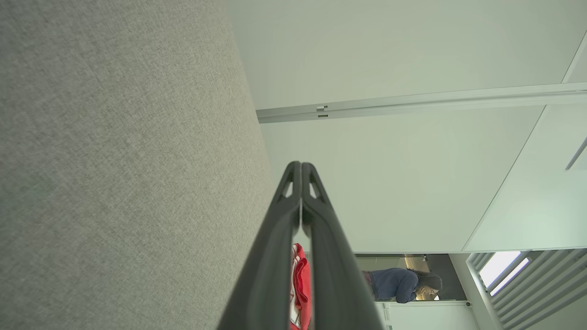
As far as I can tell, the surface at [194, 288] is 20.0 cm from the camera.
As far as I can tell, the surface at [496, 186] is 89.7 cm from the camera.
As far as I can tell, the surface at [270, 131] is 82.1 cm from the camera.
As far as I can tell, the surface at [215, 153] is 24.2 cm from the camera.
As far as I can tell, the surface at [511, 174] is 86.2 cm from the camera.
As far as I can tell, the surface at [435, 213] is 106.4 cm from the camera.
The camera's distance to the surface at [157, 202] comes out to 16.3 cm.
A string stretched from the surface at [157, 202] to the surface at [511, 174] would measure 120.0 cm.
